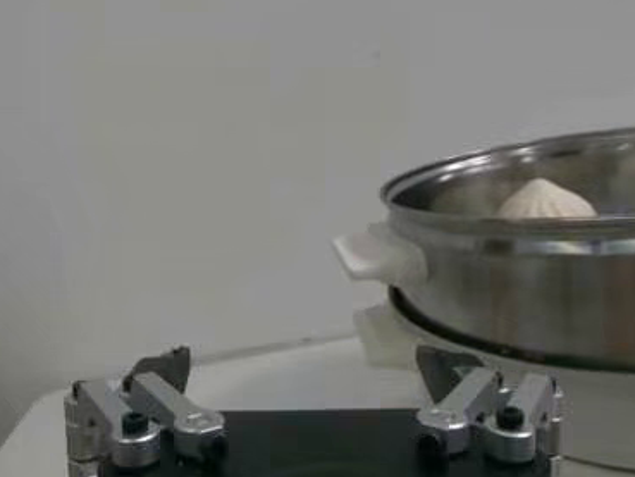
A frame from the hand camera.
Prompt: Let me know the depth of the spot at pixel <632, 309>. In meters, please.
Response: 0.262 m, roughly.

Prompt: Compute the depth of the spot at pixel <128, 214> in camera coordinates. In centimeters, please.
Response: Estimated at 65.2 cm.

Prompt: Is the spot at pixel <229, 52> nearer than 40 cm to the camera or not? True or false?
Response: False.

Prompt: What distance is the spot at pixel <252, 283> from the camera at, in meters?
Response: Looks like 0.689 m.

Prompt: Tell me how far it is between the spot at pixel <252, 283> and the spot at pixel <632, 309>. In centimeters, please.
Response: The distance is about 48.1 cm.

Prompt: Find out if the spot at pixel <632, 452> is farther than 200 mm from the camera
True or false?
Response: True.

